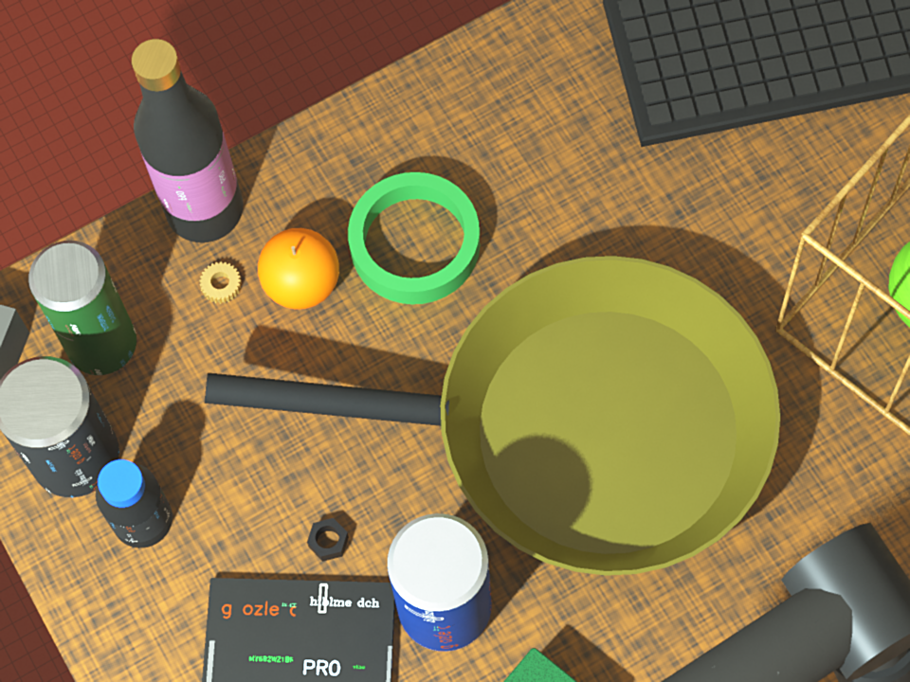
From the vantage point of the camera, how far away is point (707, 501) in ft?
5.03

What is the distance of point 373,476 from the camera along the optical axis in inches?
61.13

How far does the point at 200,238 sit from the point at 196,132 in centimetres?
14.8

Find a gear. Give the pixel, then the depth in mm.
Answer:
(220, 293), 1601 mm

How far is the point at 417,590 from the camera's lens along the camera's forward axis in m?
1.40

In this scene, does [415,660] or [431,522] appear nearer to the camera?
[431,522]

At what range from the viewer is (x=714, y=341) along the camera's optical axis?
156.3 centimetres

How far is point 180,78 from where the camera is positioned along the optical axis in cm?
144.1

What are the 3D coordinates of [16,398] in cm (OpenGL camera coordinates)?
(-29.7, -3.9, -145.4)

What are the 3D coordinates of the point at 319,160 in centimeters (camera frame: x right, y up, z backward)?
(-10.4, 13.9, -164.8)

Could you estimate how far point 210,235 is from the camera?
1616 mm

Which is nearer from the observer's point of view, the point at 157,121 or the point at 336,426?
the point at 157,121

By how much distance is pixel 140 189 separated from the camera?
2.59 metres

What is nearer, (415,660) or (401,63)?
(415,660)

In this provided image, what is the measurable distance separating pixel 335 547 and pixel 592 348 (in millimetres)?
242

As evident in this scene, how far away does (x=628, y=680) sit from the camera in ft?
4.89

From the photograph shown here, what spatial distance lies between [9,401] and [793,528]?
0.56m

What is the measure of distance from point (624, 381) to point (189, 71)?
122.0cm
